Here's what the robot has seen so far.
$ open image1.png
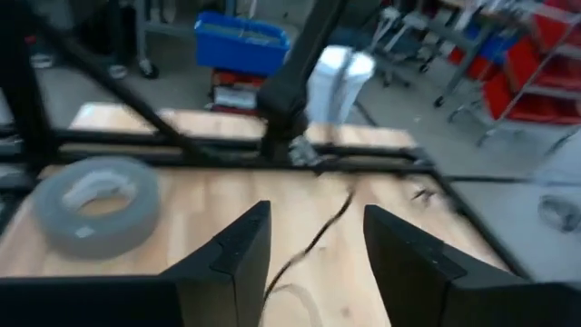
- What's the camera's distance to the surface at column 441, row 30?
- About 10.5 ft.
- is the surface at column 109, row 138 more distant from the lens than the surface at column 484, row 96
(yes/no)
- No.
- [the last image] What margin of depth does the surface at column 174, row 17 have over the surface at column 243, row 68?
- About 2.0 ft.
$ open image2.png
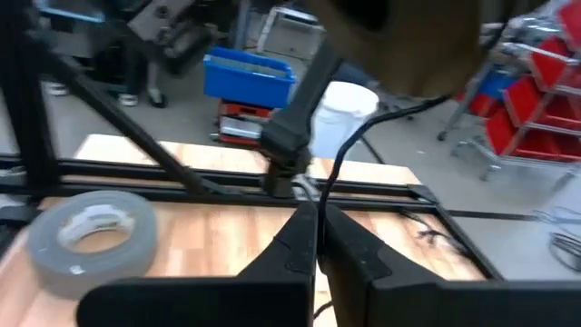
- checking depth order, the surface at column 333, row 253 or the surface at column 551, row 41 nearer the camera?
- The surface at column 333, row 253.
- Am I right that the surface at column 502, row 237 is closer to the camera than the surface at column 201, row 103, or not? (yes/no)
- Yes.
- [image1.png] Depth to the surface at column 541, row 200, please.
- About 7.3 ft.
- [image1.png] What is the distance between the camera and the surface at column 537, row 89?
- About 8.1 ft.
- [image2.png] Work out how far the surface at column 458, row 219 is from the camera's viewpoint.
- About 6.8 ft.
